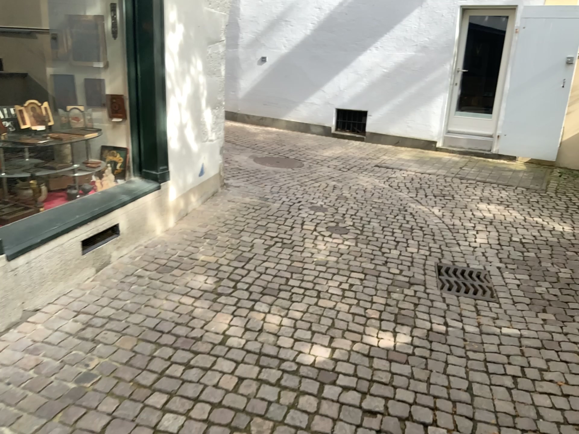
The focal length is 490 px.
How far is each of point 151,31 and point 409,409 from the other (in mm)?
3001

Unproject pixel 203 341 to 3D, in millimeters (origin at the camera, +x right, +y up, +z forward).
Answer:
(-416, -637, 2490)

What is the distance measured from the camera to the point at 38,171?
3.21m

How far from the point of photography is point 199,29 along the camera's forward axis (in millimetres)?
4227

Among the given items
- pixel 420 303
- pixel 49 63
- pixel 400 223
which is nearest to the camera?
pixel 420 303

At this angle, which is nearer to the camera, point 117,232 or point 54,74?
point 117,232

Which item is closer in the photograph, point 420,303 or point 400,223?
point 420,303

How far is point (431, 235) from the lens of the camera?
14.6 feet

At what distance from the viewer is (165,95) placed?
148 inches

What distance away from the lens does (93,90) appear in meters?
3.65

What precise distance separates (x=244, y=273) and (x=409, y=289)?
1.14 metres

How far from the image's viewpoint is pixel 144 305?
9.15 ft

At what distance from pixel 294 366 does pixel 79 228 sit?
1514 mm

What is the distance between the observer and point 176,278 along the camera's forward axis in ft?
10.4

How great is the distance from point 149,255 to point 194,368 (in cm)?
139

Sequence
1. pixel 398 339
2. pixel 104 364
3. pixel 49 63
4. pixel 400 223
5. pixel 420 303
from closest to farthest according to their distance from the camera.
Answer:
pixel 104 364 → pixel 398 339 → pixel 420 303 → pixel 49 63 → pixel 400 223

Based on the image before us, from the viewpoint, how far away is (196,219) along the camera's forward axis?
430cm

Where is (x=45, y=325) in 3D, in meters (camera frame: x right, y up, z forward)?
(-1.22, -0.55, 2.48)

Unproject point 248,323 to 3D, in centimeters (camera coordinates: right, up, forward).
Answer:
(-20, -59, 270)

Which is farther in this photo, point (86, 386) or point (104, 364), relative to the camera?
point (104, 364)

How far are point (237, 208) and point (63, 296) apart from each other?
7.02 feet

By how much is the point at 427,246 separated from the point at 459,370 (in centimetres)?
184

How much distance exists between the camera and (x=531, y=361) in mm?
2551
